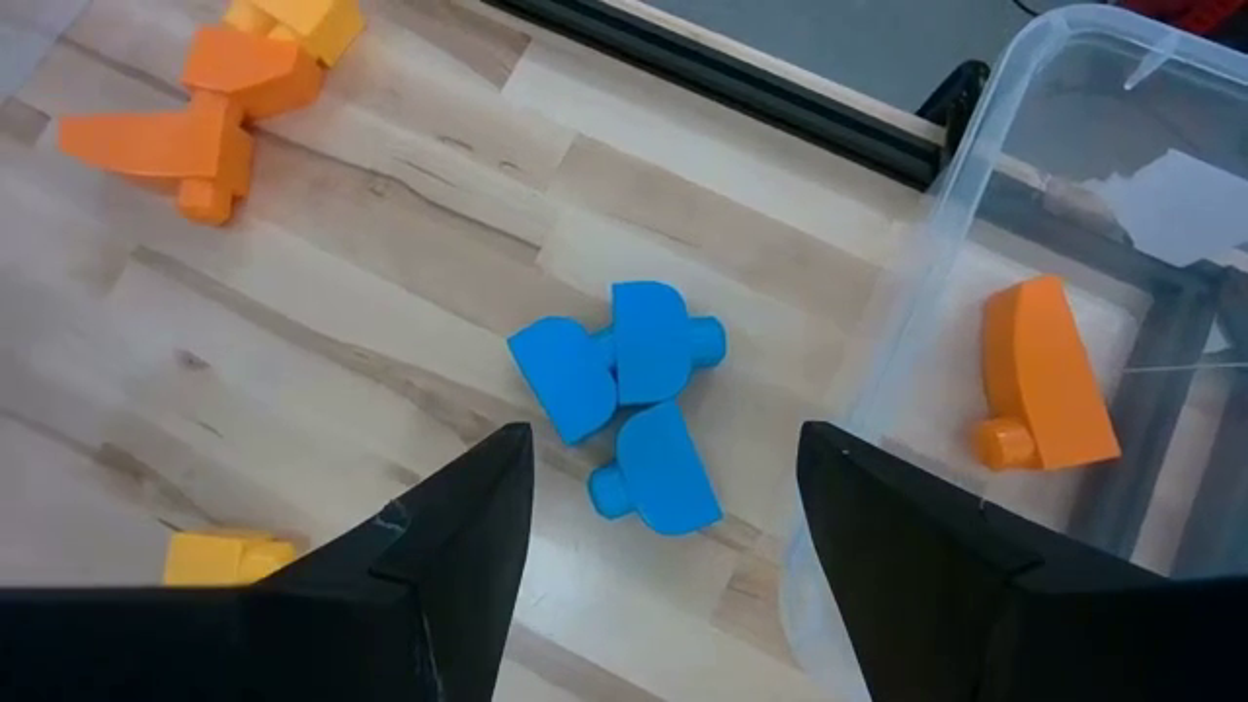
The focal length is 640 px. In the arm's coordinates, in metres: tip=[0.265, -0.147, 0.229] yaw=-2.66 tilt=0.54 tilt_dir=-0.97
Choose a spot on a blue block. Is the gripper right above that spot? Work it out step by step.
Blue block: at (656, 484)
Where the gripper would land: (673, 459)
Error right in the picture ≈ -0.009 m
Error up in the picture ≈ -0.012 m
Picture right, in the arm's axes = (cos(yaw), sin(yaw)) = (cos(-2.66), sin(-2.66)) = (-0.886, -0.463)
Picture up, in the arm's axes = (-sin(yaw), cos(yaw)) = (0.463, -0.886)
Move = error right * picture right + error up * picture up = -0.009 * (-0.886, -0.463) + (-0.012) * (0.463, -0.886) = (0.002, 0.015) m
Target = tip + move = (0.265, -0.147) + (0.002, 0.015) = (0.267, -0.132) m
Length of the move = sqrt(0.002^2 + 0.015^2) = 0.015 m
Lined up (within 0.02 m)? 0.015 < 0.02, so yes
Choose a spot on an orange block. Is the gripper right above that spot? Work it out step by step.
Orange block: at (1046, 431)
Where the gripper would land: (673, 459)
Error right in the picture ≈ 0.184 m
Error up in the picture ≈ 0.013 m
Picture right, in the arm's axes = (cos(yaw), sin(yaw)) = (cos(-2.66), sin(-2.66)) = (-0.886, -0.463)
Picture up, in the arm's axes = (-sin(yaw), cos(yaw)) = (0.463, -0.886)
Move = error right * picture right + error up * picture up = 0.184 * (-0.886, -0.463) + 0.013 * (0.463, -0.886) = (-0.157, -0.097) m
Target = tip + move = (0.265, -0.147) + (-0.157, -0.097) = (0.108, -0.244) m
Length of the move = sqrt((-0.157)^2 + (-0.097)^2) = 0.185 m
Lined up (within 0.02 m)? 0.185 >= 0.02, so no
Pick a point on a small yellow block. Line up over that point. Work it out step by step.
Small yellow block: at (215, 558)
Where the gripper would land: (673, 459)
Error right in the picture ≈ -0.229 m
Error up in the picture ≈ -0.051 m
Picture right, in the arm's axes = (cos(yaw), sin(yaw)) = (cos(-2.66), sin(-2.66)) = (-0.886, -0.463)
Picture up, in the arm's axes = (-sin(yaw), cos(yaw)) = (0.463, -0.886)
Move = error right * picture right + error up * picture up = -0.229 * (-0.886, -0.463) + (-0.051) * (0.463, -0.886) = (0.179, 0.151) m
Target = tip + move = (0.265, -0.147) + (0.179, 0.151) = (0.444, 0.004) m
Length of the move = sqrt(0.179^2 + 0.151^2) = 0.234 m
Lined up before moving (within 0.02 m)? 0.234 >= 0.02, so no
